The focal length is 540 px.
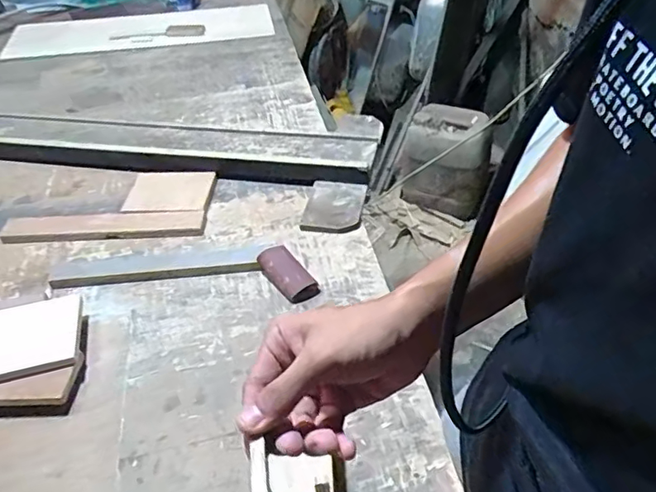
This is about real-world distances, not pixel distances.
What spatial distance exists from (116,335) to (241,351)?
0.203 meters

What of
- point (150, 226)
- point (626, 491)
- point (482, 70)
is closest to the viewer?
point (626, 491)

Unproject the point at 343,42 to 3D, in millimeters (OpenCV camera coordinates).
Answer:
(65, -834, 2221)

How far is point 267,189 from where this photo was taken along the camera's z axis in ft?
3.617

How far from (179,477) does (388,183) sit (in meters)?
1.588

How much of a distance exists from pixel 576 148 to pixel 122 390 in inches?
27.24

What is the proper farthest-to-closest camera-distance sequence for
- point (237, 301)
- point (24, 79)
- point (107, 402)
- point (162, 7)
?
1. point (162, 7)
2. point (24, 79)
3. point (237, 301)
4. point (107, 402)

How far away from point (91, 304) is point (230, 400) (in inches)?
12.17

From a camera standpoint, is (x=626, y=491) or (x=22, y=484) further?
(x=22, y=484)

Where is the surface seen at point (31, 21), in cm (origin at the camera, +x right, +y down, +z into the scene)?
(-98.1, -74.4, 182.8)

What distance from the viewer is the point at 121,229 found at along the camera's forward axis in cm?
101.5

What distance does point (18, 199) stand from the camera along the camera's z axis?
3.648 feet

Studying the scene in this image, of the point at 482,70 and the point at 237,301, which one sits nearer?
the point at 237,301

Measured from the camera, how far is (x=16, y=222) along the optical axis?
104.1 cm

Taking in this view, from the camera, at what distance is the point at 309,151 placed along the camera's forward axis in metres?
1.135

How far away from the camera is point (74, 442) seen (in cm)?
71.5

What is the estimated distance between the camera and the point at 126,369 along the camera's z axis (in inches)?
31.25

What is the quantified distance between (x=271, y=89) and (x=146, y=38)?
1.804 ft

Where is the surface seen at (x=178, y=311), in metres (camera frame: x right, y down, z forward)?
(-0.242, 0.107, 0.879)

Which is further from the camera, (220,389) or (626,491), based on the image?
(220,389)

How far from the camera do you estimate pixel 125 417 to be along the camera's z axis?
29.15 inches

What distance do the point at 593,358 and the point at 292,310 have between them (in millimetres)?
623

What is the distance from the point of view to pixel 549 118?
5.221 ft
